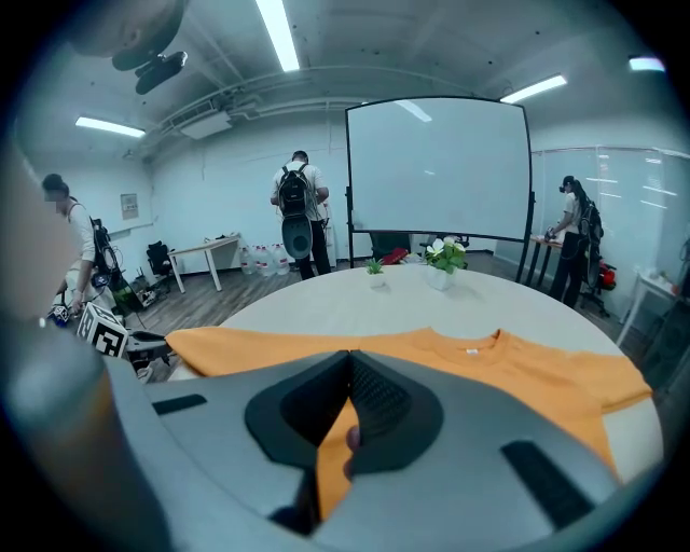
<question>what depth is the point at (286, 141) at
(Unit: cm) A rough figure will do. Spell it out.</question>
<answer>Two hundred thirty-eight centimetres.</answer>
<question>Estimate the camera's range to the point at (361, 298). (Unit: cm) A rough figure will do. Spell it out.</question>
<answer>Forty-five centimetres.</answer>
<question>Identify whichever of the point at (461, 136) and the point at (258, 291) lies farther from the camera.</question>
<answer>The point at (258, 291).</answer>
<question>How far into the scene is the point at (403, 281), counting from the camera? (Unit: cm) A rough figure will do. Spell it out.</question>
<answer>Fifty-two centimetres.</answer>
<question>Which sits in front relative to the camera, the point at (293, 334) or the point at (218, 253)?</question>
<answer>The point at (293, 334).</answer>
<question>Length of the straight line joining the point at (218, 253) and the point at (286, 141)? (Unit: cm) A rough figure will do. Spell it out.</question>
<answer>Two hundred sixty-four centimetres.</answer>
